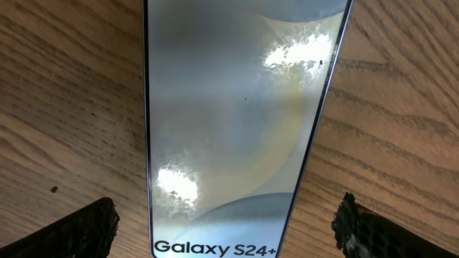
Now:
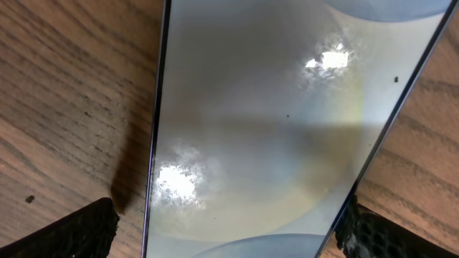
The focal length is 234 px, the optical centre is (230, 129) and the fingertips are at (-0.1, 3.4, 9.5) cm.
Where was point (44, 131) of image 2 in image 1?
[61, 132]
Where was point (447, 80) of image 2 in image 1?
[365, 59]
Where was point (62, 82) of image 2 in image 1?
[72, 92]
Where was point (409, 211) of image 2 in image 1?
[360, 168]
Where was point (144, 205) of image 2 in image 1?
[146, 184]
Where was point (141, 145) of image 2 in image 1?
[138, 135]
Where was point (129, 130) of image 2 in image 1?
[127, 124]
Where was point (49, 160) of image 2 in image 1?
[67, 155]
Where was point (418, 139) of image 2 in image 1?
[353, 107]
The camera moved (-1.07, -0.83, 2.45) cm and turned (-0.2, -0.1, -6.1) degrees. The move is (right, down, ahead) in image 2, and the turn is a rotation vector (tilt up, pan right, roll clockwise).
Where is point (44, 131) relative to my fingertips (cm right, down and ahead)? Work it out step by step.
Match in image 1: (61, 132)
Lens distortion: small
Without the rotation = (61, 132) rotated by (0.2, 0.1, 6.1) degrees = (62, 113)
Shift in x = 62 - 44 = 18 px
Pixels from centre = 62 - 230 = -168 px
Depth = (focal length × move right - pixels from centre × move ahead) / shift = (234 × (-1.07) - (-168) × 2.45) / 18 = (-250.38 - (-411.6)) / 18 = 161.22 / 18 = 9.0 cm
Right of the camera = (x - centre x) × depth / focal length = (44 - 230) × 9.0 / 234 = -7.2 cm
Down from the camera = (y - centre y) × depth / focal length = (131 - 129) × 9.0 / 234 = 0.1 cm
From the fingertips = (right, down, depth) - fingertips = (-7.2, 0.1, 9.0) - (-0.1, 3.4, 9.5) = (-7.1, -3.3, -0.5) cm
If I closed now, would that point be between the fingertips? no
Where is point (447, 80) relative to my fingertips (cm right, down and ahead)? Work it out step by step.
Match in image 1: (365, 59)
Lens distortion: small
Without the rotation = (365, 59) rotated by (0.2, 0.1, 6.1) degrees = (372, 73)
Shift in x = 372 - 447 = -75 px
Pixels from centre = 372 - 230 = 142 px
Depth = (focal length × move right - pixels from centre × move ahead) / shift = (234 × (-1.07) - 142 × 2.45) / (-75) = (-250.38 - 347.9) / (-75) = -598.28 / (-75) = 8.0 cm
Right of the camera = (x - centre x) × depth / focal length = (447 - 230) × 8.0 / 234 = 7.4 cm
Down from the camera = (y - centre y) × depth / focal length = (80 - 129) × 8.0 / 234 = -1.7 cm
From the fingertips = (right, down, depth) - fingertips = (7.4, -1.7, 8.0) - (-0.1, 3.4, 9.5) = (7.5, -5.1, -1.5) cm
If I closed now, would that point be between the fingertips? no
